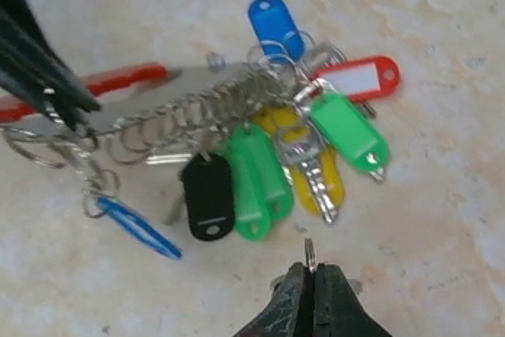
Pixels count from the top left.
What horizontal direction, left or right, takes the blue tag @ (270, 18) to the red tag @ (364, 79) in this picture? right
In the picture, would the dark key @ (206, 175) be moved right or left to get to the red tag @ (364, 79)? right
Toward the blue tag @ (270, 18), does the dark key @ (206, 175) need to move up or down in the image? up
With the dark key @ (206, 175) as the goal, is the required motion of the metal key @ (299, 144) to the left or to the right in the image? left
The metal key @ (299, 144) won't move. To reach it, does the red tag @ (364, 79) go up or down in the image? down
Is the 10 millimetres finger gap too small to fit the dark key @ (206, 175)? Yes or no? yes
Does the red tag @ (364, 79) have a width above 9 millimetres? Yes or no? yes
